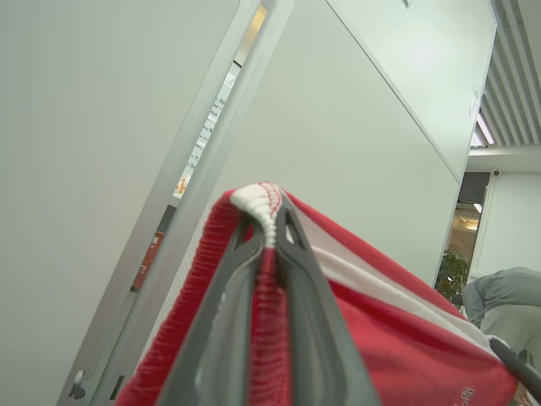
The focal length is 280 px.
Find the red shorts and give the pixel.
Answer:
[391, 338]

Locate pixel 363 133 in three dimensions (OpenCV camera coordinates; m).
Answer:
(0.216, -0.162, 0.645)

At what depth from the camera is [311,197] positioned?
1.855 feet

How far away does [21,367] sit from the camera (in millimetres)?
310

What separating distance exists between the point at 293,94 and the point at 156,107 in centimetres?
25.7

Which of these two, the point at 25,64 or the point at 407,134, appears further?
the point at 407,134

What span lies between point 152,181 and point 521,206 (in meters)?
4.287

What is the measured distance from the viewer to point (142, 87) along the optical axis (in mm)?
363

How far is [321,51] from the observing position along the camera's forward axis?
1.782 ft

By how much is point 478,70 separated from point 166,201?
1233 millimetres

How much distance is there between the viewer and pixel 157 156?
1.260 ft

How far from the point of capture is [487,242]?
3.370m

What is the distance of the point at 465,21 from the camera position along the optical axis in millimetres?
917

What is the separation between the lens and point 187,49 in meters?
0.392

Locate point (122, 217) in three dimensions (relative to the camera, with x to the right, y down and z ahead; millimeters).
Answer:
(-201, 20, 365)

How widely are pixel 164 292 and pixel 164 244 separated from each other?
7.3 centimetres

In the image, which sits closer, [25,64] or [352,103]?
[25,64]

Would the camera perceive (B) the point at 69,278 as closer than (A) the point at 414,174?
Yes
